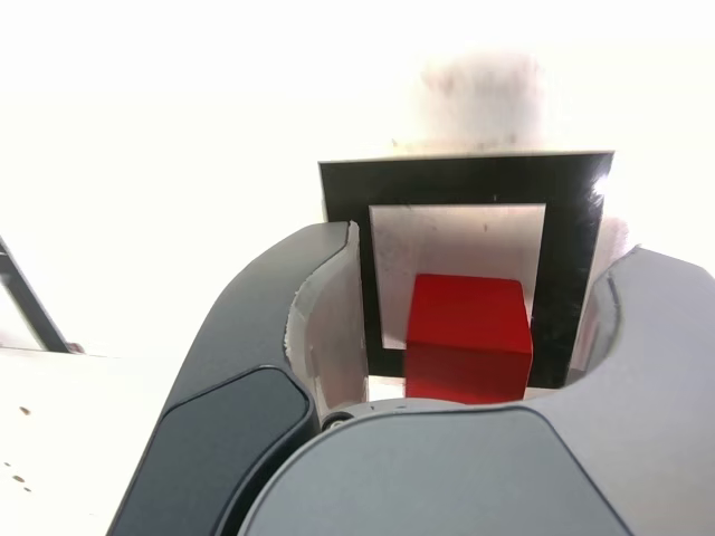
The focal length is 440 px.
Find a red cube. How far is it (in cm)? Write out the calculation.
Pixel: (467, 356)
Opposite edges: (407, 335), (531, 344)
Apparent size = √((531 - 407)² + (344 - 335)²) = 124 px
Physical size ≈ 3.9 cm
Depth = focal length × physical size / apparent size = 440 × 3.9 / 124 = 13.8 cm
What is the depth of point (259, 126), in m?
0.155
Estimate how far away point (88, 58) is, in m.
0.155
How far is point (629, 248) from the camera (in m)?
0.150
